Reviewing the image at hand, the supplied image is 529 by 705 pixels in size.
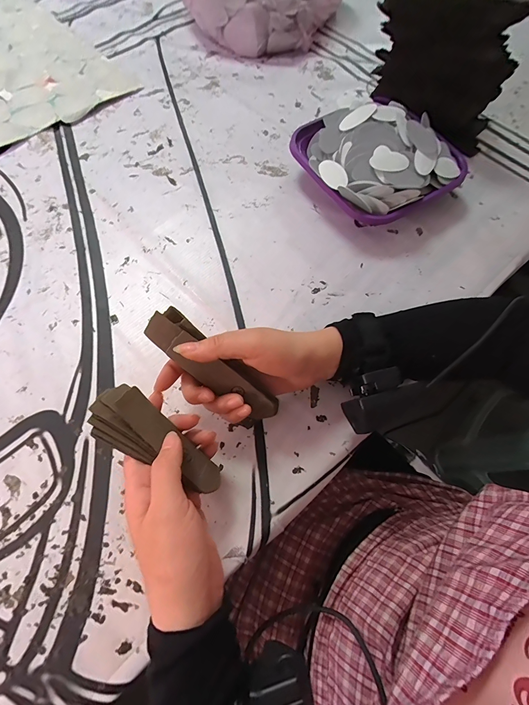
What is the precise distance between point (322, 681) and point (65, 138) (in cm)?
71.4

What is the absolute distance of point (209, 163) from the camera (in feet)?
1.47

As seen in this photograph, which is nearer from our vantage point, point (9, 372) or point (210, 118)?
point (9, 372)

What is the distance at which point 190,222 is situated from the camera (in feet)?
1.32

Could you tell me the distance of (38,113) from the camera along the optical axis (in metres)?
0.46

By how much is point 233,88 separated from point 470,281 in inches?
18.08

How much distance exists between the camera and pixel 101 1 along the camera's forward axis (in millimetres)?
598

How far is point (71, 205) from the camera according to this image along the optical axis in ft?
1.34

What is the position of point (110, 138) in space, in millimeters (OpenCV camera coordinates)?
(-219, -304, 458)

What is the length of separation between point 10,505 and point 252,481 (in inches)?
8.24

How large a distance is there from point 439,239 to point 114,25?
669mm

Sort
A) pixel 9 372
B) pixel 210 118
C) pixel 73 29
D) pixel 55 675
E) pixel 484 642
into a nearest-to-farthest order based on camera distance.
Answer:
pixel 484 642, pixel 55 675, pixel 9 372, pixel 210 118, pixel 73 29

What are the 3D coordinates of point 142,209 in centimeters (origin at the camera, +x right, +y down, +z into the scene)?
(-15.5, -18.1, 40.7)

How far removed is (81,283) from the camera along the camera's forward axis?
36.6cm

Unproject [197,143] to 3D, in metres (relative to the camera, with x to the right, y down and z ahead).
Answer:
(-0.097, -0.300, 0.462)

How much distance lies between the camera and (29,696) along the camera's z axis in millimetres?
229

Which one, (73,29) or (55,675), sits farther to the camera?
(73,29)

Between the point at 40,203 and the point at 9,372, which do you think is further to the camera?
the point at 40,203

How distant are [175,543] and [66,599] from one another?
0.14 m

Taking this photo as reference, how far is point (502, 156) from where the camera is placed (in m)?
0.48

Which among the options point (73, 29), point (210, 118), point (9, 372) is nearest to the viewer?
point (9, 372)

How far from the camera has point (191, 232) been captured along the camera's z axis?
0.40 m

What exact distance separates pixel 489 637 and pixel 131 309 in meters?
0.38
